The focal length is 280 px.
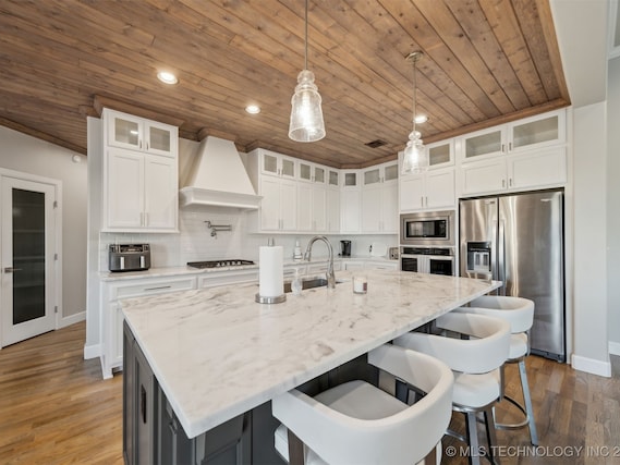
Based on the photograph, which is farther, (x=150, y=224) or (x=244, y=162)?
(x=244, y=162)

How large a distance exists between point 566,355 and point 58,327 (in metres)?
5.98

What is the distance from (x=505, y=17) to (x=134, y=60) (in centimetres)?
250

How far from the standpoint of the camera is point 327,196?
4783 millimetres

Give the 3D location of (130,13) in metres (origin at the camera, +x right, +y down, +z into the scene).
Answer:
(-1.06, -1.29, 1.56)

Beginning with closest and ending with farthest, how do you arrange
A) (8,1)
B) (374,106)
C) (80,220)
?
1. (8,1)
2. (374,106)
3. (80,220)

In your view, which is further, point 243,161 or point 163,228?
point 243,161

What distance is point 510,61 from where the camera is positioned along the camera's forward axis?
218 cm

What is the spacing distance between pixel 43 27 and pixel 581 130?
4.34 metres

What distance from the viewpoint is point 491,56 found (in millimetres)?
2104

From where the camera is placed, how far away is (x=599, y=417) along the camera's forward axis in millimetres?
1995

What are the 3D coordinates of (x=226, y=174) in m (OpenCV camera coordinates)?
(-1.06, -0.73, 3.39)

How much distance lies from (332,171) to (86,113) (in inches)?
137

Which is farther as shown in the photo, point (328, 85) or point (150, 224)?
point (150, 224)

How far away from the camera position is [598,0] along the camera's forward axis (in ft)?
4.61

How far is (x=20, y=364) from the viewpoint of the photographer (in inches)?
102

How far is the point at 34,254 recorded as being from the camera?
3367 millimetres

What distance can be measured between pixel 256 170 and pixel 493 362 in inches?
133

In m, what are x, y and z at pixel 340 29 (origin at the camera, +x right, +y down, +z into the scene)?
(0.19, -1.30, 1.77)

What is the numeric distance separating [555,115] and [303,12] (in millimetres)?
2766

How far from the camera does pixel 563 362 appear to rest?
9.21 ft

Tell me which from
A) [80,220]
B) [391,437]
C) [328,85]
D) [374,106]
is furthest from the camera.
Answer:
[80,220]

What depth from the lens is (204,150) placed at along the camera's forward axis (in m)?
3.28
